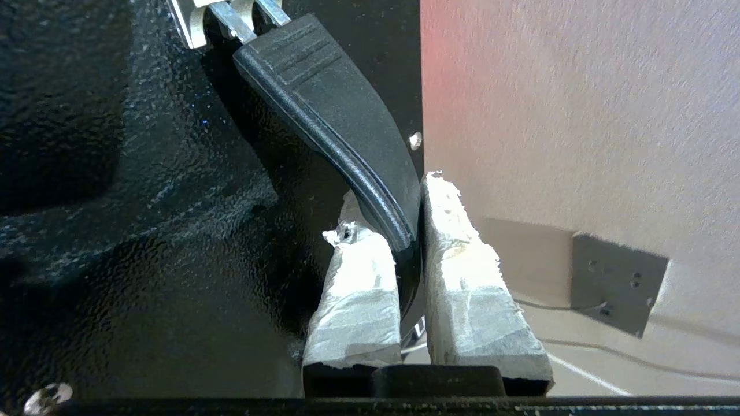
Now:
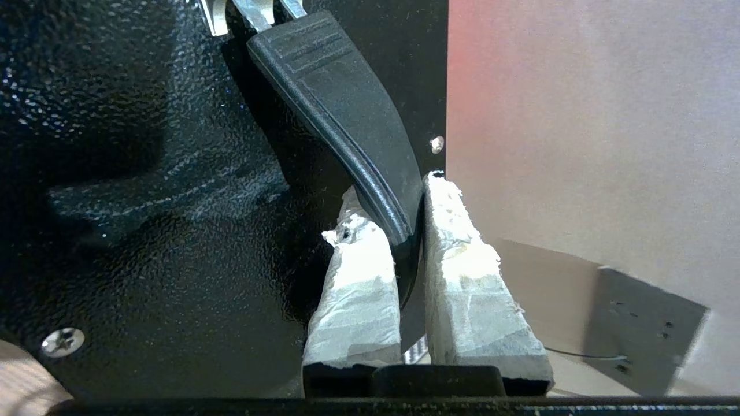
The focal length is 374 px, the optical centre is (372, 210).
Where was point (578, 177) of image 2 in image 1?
[542, 162]
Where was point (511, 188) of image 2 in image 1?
[484, 175]
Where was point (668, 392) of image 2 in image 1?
[646, 327]
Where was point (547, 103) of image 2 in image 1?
[504, 102]
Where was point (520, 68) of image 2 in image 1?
[474, 73]
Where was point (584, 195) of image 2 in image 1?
[549, 176]
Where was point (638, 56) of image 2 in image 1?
[577, 59]
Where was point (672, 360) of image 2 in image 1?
[646, 303]
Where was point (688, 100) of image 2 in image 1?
[625, 94]
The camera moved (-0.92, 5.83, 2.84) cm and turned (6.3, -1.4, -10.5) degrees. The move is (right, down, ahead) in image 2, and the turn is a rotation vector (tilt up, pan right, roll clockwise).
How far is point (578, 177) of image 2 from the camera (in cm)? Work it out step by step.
Match in image 1: (542, 162)
Lens distortion: small
Corrected for the turn = (542, 162) rotated by (-6.3, 1.4, 10.5) degrees = (555, 236)
Disparity in y = 236 - 177 = 59 px
Pixels from centre = 236 - 210 = 26 px
Depth = (focal length · move down - pixels from centre · move ahead) / disparity = (374 · 5.83 - 26 · 2.84) / 59 = (2180.42 - 73.84) / 59 = 2106.58 / 59 = 35.7 cm
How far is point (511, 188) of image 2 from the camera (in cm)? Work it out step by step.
Match in image 1: (484, 175)
Lens distortion: small
Corrected for the turn = (484, 175) rotated by (-6.3, 1.4, 10.5) degrees = (495, 238)
Disparity in y = 238 - 188 = 50 px
Pixels from centre = 238 - 210 = 28 px
Depth = (focal length · move down - pixels from centre · move ahead) / disparity = (374 · 5.83 - 28 · 2.84) / 50 = (2180.42 - 79.52) / 50 = 2100.9 / 50 = 42.0 cm
